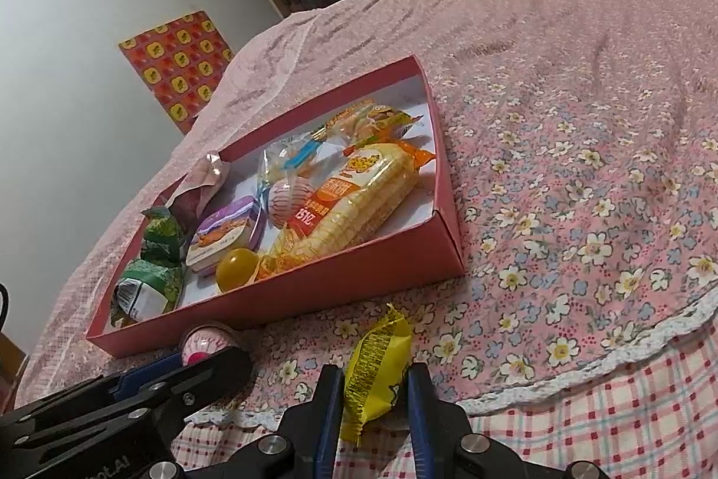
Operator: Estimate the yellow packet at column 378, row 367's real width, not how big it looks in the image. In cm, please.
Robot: 1.8 centimeters.
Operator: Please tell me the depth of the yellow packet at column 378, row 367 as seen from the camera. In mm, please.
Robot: 112 millimeters.
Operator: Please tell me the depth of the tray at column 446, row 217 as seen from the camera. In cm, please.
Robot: 12.1 centimeters.
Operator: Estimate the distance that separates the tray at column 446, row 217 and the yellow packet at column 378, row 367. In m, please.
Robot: 0.055 meters.
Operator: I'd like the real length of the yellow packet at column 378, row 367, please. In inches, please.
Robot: 1.8 inches.
